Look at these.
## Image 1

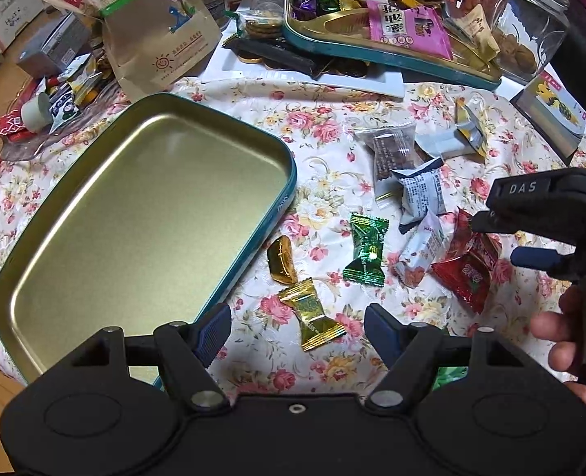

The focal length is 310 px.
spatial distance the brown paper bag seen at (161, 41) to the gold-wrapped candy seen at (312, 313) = 0.321 m
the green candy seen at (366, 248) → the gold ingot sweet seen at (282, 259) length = 0.065 m
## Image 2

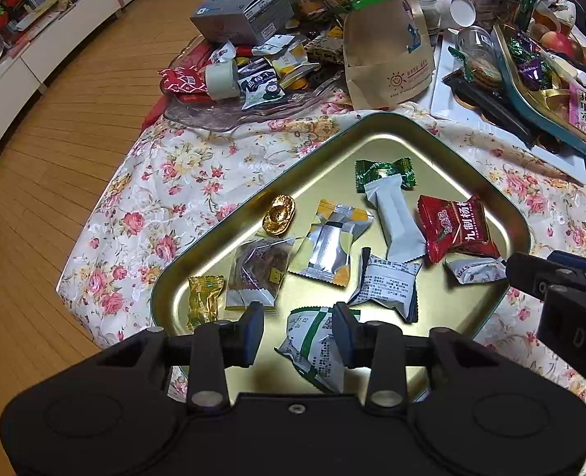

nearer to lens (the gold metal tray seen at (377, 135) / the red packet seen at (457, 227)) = the red packet
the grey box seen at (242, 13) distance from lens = 0.278 m
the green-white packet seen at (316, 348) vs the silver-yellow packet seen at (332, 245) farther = the silver-yellow packet
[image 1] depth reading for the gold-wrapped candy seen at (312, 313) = 0.214 m
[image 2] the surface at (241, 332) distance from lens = 0.101 m
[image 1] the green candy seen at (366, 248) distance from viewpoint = 0.232 m
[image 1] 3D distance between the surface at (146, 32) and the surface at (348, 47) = 0.224 m
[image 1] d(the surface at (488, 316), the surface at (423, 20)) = 0.334 m
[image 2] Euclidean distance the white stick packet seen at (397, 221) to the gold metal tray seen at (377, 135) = 0.110 m
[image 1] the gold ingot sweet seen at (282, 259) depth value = 0.226 m
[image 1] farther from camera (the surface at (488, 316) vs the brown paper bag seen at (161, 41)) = the brown paper bag seen at (161, 41)
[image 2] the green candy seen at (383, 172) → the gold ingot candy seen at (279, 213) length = 0.104 m
